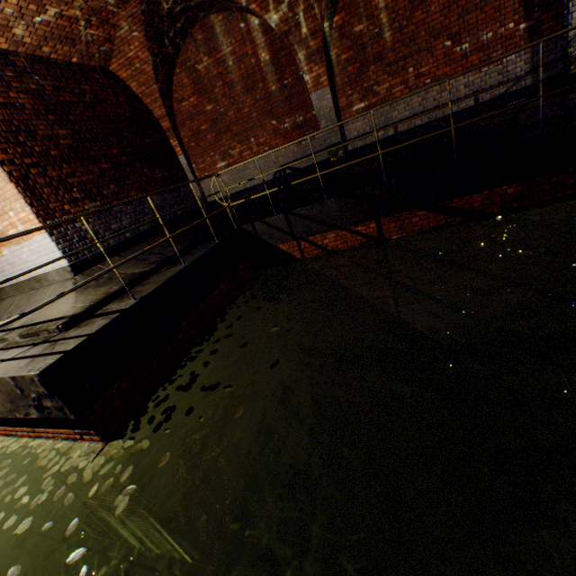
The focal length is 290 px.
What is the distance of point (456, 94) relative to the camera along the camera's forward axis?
6.56m

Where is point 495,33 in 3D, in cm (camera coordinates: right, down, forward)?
(428, -525, 595)

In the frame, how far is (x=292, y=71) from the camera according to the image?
285 inches

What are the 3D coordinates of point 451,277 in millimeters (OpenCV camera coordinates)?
(3600, -228, 6348)

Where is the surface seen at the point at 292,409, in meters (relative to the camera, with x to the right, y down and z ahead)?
(0.10, 3.11, 7.35)

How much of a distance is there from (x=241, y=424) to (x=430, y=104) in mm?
8365

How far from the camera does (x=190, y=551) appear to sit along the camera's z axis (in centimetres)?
462

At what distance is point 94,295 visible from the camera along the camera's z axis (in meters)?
4.89

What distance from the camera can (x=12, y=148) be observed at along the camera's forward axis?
5.04 m

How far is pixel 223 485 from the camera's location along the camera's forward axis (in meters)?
5.15

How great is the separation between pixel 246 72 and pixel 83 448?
871 cm

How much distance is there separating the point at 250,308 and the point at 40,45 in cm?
660

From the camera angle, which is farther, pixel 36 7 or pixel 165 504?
pixel 36 7

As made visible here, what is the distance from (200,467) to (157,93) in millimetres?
9034

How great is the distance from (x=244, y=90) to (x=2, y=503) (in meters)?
12.0

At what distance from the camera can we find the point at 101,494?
451 cm

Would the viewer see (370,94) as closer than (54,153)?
No

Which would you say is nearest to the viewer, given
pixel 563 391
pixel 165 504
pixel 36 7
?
pixel 165 504

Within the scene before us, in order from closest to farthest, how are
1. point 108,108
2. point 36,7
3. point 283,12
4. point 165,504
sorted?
point 165,504
point 36,7
point 283,12
point 108,108

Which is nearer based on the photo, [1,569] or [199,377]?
[199,377]

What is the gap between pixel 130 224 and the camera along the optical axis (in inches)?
275

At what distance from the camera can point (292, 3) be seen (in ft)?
20.0

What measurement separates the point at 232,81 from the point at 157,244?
5689 millimetres
